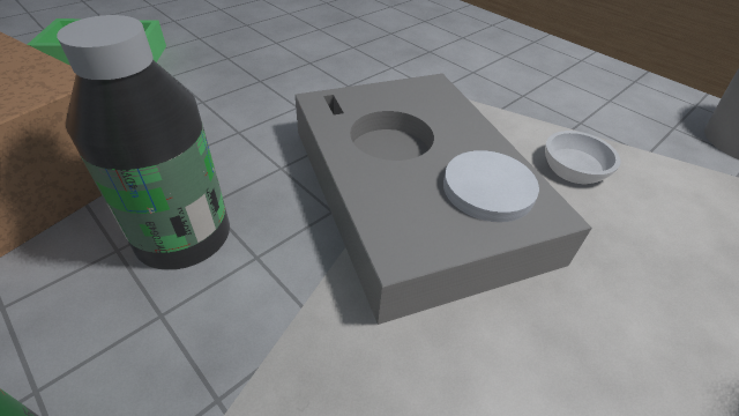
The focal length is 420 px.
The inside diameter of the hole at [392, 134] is 54mm.
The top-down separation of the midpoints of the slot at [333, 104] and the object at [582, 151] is 177mm.
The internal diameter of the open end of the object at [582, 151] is 44mm.
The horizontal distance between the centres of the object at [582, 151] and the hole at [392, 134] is 137mm.
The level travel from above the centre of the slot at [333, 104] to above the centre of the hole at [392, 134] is 51mm.
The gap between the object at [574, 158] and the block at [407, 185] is 38mm.
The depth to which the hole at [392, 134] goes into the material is 15mm.
